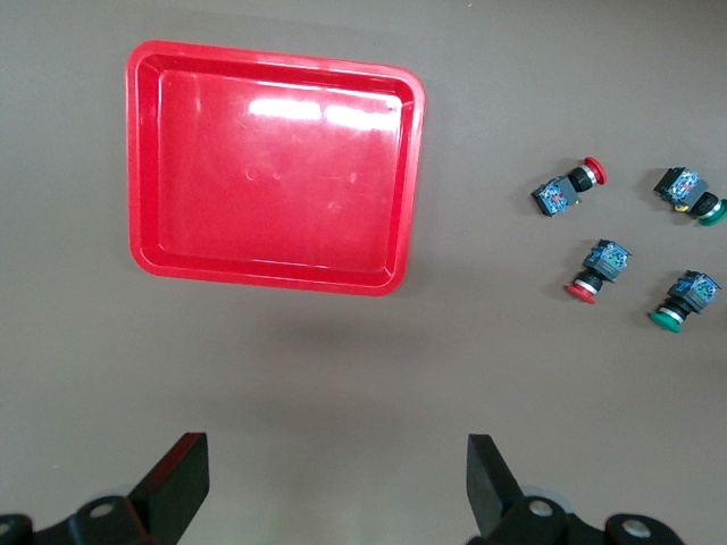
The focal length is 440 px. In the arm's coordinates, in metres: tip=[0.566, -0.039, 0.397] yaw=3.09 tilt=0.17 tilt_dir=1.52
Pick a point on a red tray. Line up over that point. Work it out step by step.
Red tray: at (273, 166)
Going straight down, the gripper lands at: (358, 245)
Offset right in the image ~ -0.100 m
Offset up in the image ~ 0.099 m
Image right, in the arm's axes = (cos(yaw), sin(yaw)) = (cos(3.09), sin(3.09)) = (-0.999, 0.052)
Image up, in the arm's axes = (-sin(yaw), cos(yaw)) = (-0.052, -0.999)
Move = offset right * image right + offset up * image up = -0.100 * (-0.999, 0.052) + 0.099 * (-0.052, -0.999) = (0.095, -0.104) m
Target = tip + move = (0.566, -0.039) + (0.095, -0.104) = (0.661, -0.143) m
Length of the move = sqrt(0.095**2 + (-0.104)**2) = 0.141 m
Lined up to begin with (within 0.02 m)? 0.141 >= 0.02, so no
